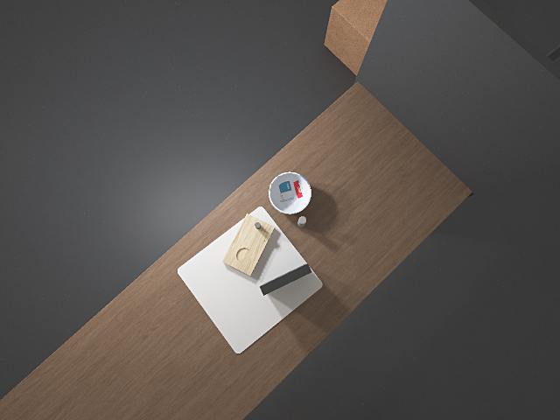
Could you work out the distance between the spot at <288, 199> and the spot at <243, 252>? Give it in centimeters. 21.0
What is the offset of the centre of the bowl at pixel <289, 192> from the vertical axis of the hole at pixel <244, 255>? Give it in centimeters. 22.4
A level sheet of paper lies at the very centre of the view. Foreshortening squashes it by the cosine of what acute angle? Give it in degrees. 9
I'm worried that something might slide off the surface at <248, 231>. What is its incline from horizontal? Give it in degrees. 0
